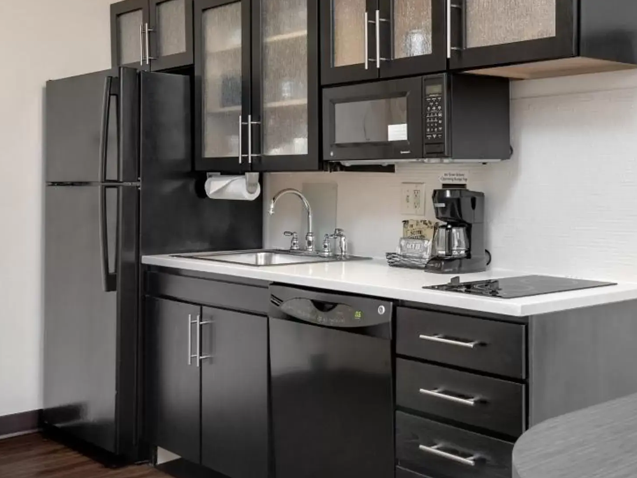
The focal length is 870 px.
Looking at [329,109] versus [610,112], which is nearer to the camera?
[610,112]

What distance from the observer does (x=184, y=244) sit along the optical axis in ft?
12.5

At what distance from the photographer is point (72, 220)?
389cm

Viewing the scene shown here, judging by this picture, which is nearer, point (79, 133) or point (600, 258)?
point (600, 258)

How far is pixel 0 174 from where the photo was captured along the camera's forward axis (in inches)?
160

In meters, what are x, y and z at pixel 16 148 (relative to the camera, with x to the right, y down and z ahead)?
(-1.41, -0.43, 4.10)

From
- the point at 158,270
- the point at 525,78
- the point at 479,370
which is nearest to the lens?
the point at 479,370

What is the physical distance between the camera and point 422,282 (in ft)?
8.82

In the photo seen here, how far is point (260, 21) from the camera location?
3.48 m

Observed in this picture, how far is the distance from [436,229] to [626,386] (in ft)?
2.75

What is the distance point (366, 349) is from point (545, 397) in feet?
1.99

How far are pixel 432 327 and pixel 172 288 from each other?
1.44 metres

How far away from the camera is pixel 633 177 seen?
8.54ft

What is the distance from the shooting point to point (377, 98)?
2968 millimetres

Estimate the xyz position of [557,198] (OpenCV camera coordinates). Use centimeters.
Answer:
(79, -13, 283)

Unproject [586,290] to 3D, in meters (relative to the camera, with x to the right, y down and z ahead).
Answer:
(0.76, 0.14, 2.44)

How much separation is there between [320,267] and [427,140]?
0.70 metres

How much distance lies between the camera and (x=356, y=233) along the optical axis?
3.64 meters

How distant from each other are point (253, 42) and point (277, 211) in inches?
34.4

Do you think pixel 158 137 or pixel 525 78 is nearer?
pixel 525 78

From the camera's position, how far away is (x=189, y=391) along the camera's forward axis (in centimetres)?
348

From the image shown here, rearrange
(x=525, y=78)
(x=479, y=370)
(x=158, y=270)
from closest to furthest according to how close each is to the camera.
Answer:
(x=479, y=370) → (x=525, y=78) → (x=158, y=270)

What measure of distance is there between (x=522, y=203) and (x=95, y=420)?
6.71 ft
